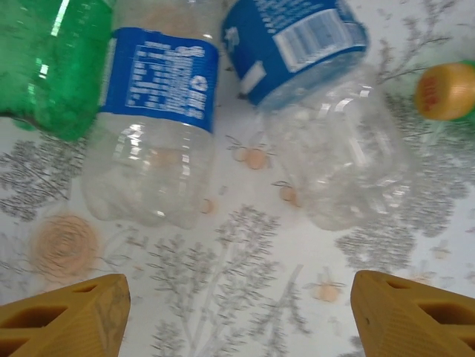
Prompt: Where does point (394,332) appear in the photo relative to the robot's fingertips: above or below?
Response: In the photo, point (394,332) is below the robot's fingertips.

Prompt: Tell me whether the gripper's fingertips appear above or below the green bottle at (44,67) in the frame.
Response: In the frame, the gripper's fingertips are below the green bottle at (44,67).

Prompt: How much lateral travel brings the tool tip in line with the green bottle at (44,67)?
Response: Roughly 89 millimeters to the left for the green bottle at (44,67).

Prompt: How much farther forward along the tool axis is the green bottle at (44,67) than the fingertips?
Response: Roughly 71 millimeters.

